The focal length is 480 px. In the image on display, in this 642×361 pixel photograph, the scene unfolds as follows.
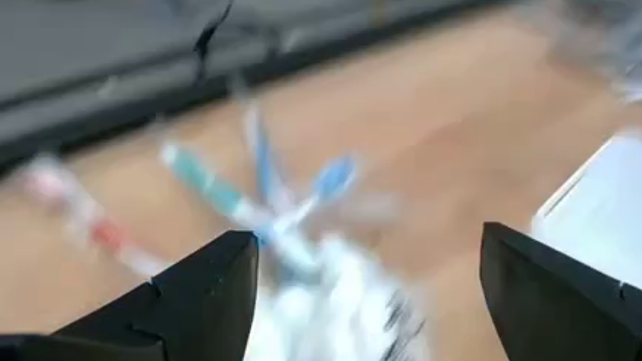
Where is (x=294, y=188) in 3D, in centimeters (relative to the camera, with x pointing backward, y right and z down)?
(-33.5, -1.9, 0.5)

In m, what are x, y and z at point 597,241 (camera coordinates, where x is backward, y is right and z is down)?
(-0.327, 0.190, 0.042)

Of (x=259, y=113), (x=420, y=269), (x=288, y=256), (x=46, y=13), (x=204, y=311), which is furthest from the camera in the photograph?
(x=46, y=13)

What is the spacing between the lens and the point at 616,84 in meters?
0.46

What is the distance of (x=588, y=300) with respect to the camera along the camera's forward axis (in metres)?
0.07

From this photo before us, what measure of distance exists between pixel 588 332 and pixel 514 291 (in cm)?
2.1

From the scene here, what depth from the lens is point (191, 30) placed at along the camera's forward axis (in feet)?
6.07

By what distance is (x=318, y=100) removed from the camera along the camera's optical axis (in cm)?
39.6

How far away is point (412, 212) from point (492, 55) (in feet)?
0.74

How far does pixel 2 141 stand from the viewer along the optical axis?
0.32m

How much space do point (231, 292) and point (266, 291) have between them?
20.7cm

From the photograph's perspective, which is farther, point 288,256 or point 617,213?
point 617,213

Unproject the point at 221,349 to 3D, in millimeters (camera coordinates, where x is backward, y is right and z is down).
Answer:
(-81, -17, 28)

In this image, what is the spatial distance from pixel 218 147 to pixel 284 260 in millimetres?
117

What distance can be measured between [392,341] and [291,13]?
1.89 m

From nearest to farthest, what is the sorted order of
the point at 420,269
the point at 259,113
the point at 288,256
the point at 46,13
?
the point at 288,256 < the point at 420,269 < the point at 259,113 < the point at 46,13

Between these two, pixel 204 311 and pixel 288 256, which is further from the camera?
pixel 288 256

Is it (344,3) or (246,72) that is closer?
(246,72)

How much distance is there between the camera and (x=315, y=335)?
26.1 cm

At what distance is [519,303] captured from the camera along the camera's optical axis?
8.8 cm

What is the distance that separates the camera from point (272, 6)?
1.99 metres

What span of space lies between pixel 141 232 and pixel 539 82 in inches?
14.73

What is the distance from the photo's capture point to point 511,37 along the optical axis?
49.2 centimetres
